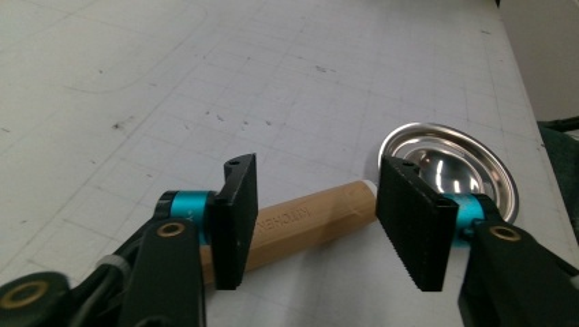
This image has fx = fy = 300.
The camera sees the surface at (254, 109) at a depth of 19.2 cm.
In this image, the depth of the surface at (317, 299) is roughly 12.3 cm.
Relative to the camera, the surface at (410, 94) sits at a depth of 22.1 cm.
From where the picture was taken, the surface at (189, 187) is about 15.0 cm away.
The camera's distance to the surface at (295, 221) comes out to 12.6 cm.
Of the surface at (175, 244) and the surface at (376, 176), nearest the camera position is the surface at (175, 244).
